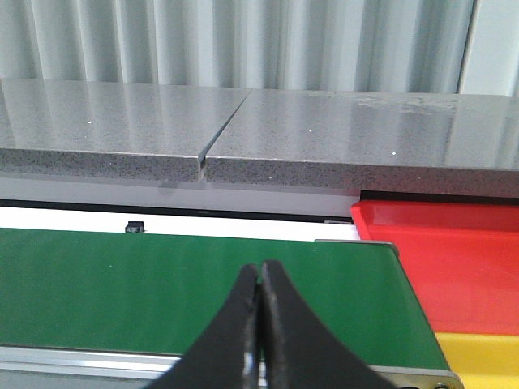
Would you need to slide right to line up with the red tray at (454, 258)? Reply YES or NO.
YES
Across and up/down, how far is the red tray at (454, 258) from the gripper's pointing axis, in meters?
It's 0.233 m right and 0.184 m down.
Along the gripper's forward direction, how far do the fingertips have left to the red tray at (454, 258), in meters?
0.328 m more.
